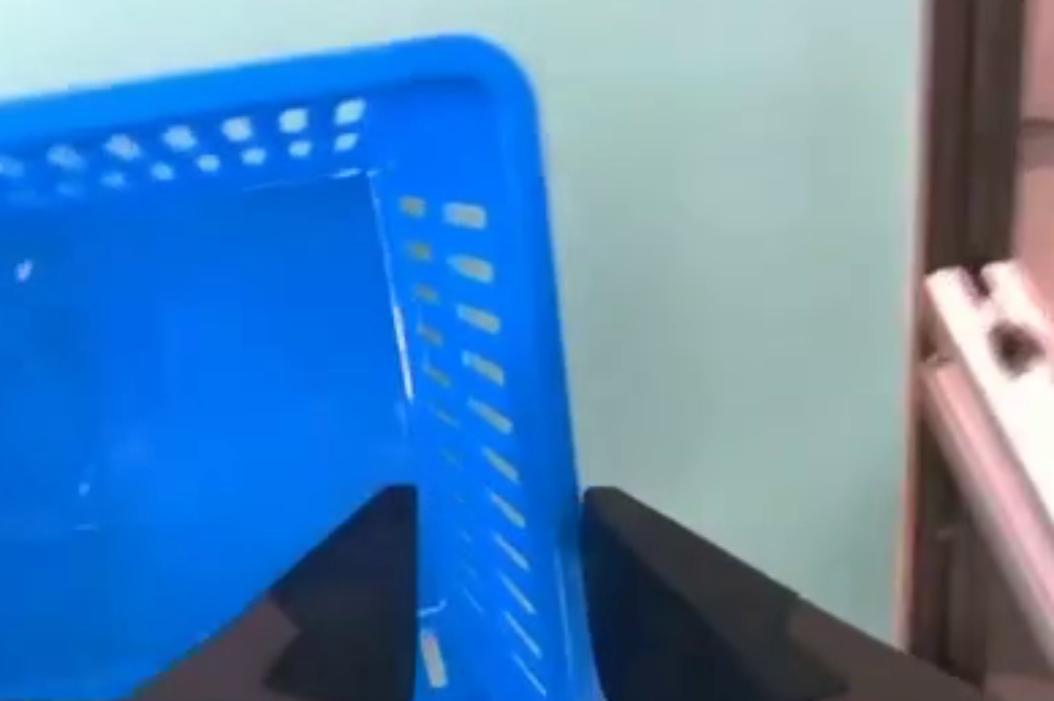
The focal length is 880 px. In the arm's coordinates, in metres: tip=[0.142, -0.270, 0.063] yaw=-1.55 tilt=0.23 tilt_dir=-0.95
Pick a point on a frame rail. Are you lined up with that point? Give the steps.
Frame rail: at (971, 254)
Going straight down, the gripper lands at: (418, 405)
Gap right in the image ≈ 0.114 m
Gap up in the image ≈ 0.027 m
Image right, in the arm's axes = (cos(yaw), sin(yaw)) = (cos(-1.55), sin(-1.55)) = (0.021, -1.000)
Image up, in the arm's axes = (-sin(yaw), cos(yaw)) = (1.000, 0.021)
Move = gap right × image right + gap up × image up = 0.114 × (0.021, -1.000) + 0.027 × (1.000, 0.021) = (0.029, -0.113) m
New position = tip + move = (0.142, -0.270) + (0.029, -0.113) = (0.171, -0.383) m
Length of the move = √(0.029² + (-0.113)²) = 0.117 m
Lined up (within 0.02 m)? 0.117 ≥ 0.02, so no
